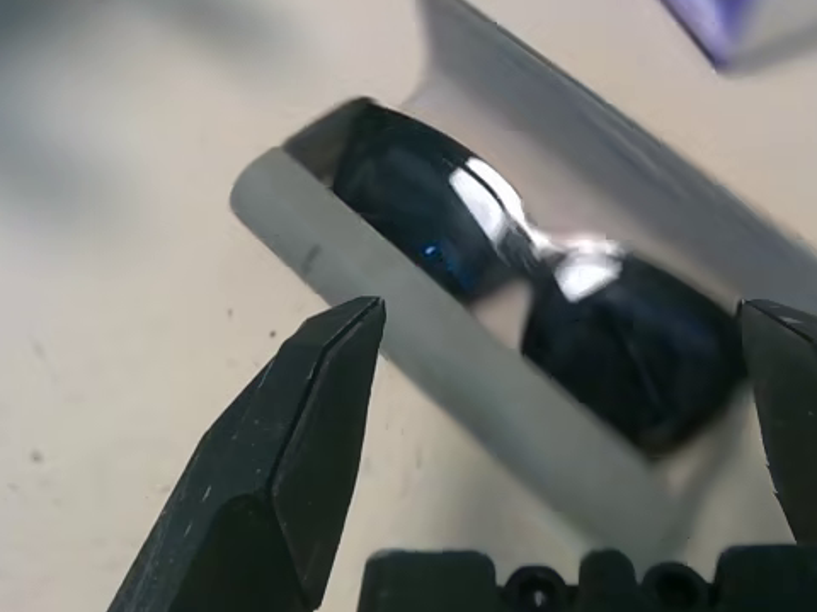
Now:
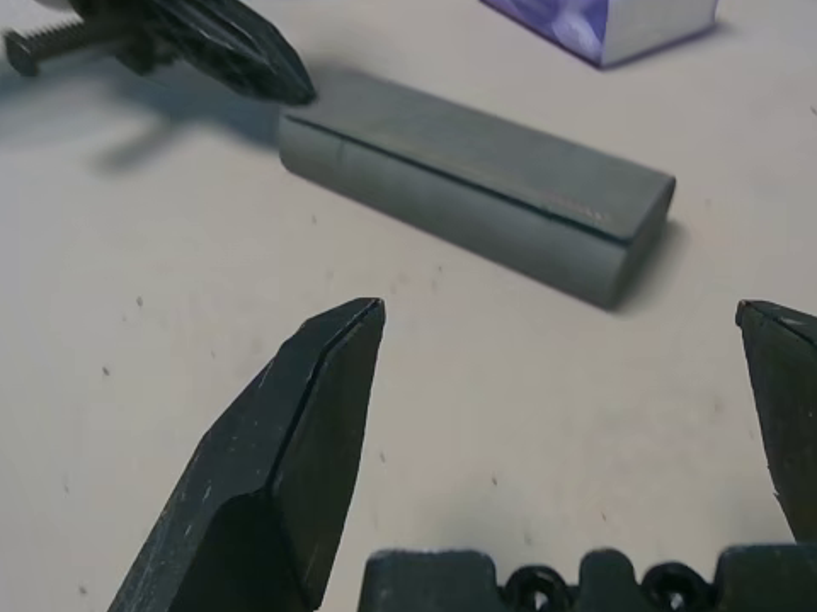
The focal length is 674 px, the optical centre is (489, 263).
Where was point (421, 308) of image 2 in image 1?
[366, 522]
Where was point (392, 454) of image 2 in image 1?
out of view
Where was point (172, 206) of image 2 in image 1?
[87, 276]
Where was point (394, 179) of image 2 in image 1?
hidden
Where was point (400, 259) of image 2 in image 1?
hidden
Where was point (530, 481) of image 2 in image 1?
out of view
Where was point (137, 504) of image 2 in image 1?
out of view
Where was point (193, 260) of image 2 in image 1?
[99, 386]
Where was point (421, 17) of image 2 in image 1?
out of view
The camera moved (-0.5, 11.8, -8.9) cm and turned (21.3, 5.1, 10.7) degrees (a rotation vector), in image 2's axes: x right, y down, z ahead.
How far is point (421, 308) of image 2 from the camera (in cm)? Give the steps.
In image 1: (366, 522)
Lens distortion: small
Corrected for the turn = (366, 522) rotated by (-21.3, -5.1, -10.7) degrees = (353, 919)
Parallax in y = 919 - 308 = 611 px
Pixels from centre = 919 - 263 = 656 px
Depth = (focal length * move down - pixels from centre * move ahead) / parallax = (674 * 11.8 - 656 * (-8.9)) / 611 = (7953.2 - (-5838.4)) / 611 = 13791.6 / 611 = 22.6 cm
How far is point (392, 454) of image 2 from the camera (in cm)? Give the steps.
In image 1: out of view, so can't triangulate
Estimated depth: about 18.4 cm
